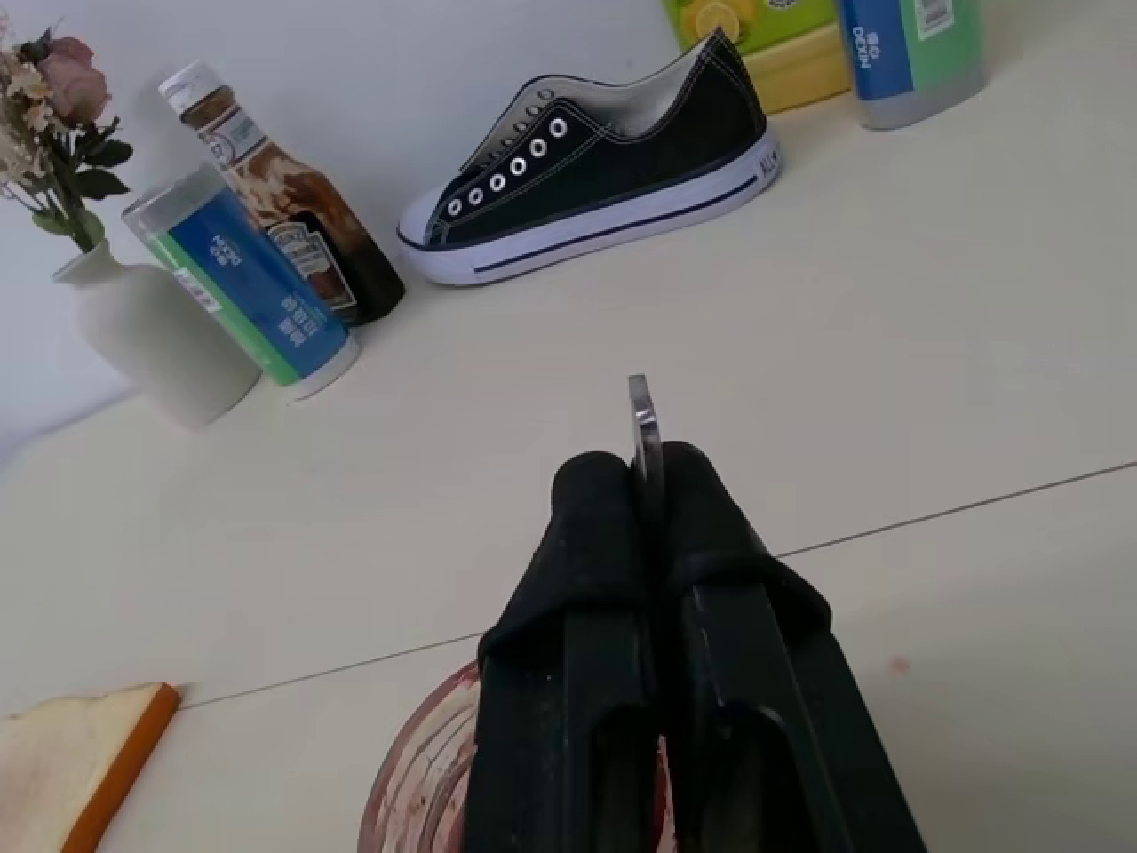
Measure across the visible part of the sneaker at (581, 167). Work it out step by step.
Real size ≈ 10.0 cm
Opposite edges: (555, 76), (604, 245)
Size in pixels = √((604 - 555)² + (245 - 76)²) = 176 px
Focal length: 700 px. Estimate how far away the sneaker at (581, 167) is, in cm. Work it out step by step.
Distance = focal length · real size / size in pixels = 700 · 10.0 / 176 = 39.8 cm
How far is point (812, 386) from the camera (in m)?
0.248
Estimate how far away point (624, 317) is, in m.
0.347
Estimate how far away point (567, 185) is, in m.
0.405
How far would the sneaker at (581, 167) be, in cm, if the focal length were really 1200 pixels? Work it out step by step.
Distance = focal length · real size / size in pixels = 1200 · 10.0 / 176 = 68.2 cm
